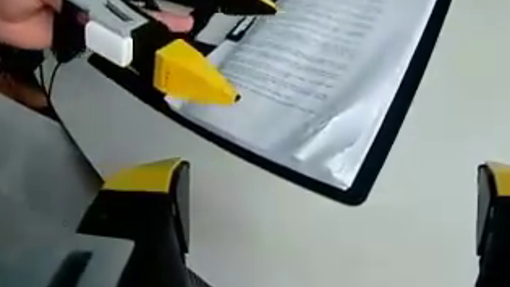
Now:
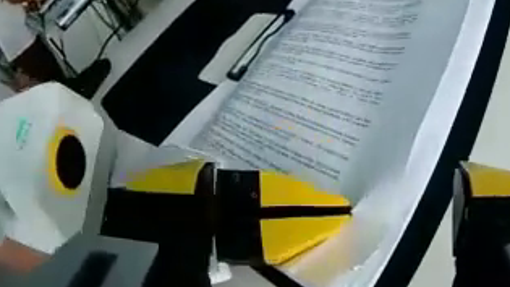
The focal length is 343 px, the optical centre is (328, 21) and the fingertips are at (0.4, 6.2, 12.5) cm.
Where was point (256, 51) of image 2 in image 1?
[251, 20]
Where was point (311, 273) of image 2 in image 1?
[312, 159]
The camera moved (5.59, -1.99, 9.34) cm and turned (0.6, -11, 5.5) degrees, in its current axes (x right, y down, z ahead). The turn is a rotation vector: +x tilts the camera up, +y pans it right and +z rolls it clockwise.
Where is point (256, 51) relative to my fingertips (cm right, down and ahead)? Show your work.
Match in image 1: (251, 20)
Lens distortion: small
Corrected for the turn = (251, 20) rotated by (-0.6, 11, -5.5) degrees = (318, 28)
Parallax in x = 318 − 256 = 62 px
Pixels from centre = 318 − 328 = -10 px
Depth = (focal length × move right − pixels from centre × move ahead) / parallax = (343 × 5.59 − (-10) × 9.34) / 62 = (1917.37 − (-93.4)) / 62 = 2010.77 / 62 = 32.4 cm
Right of the camera = (x − centre x) × depth / focal length = (256 − 328) × 32.4 / 343 = -6.8 cm
Down from the camera = (y − centre y) × depth / focal length = (51 − 21) × 32.4 / 343 = 2.8 cm
Offset = (right, down, depth) − fingertips = (-6.8, 2.8, 32.4) − (0.4, 6.2, 12.5) = (-7.2, -3.4, 19.9) cm
Between the fingers? no
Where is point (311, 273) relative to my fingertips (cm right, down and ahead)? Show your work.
Match in image 1: (312, 159)
Lens distortion: too large to triangulate
Depth ≈ 13.4 cm
Right of the camera ≈ -0.8 cm
Down from the camera ≈ 12.3 cm
Offset = (right, down, depth) − fingertips = (-0.8, 12.3, 13.4) − (0.4, 6.2, 12.5) = (-1.2, 6.1, 0.9) cm
Between the fingers? no
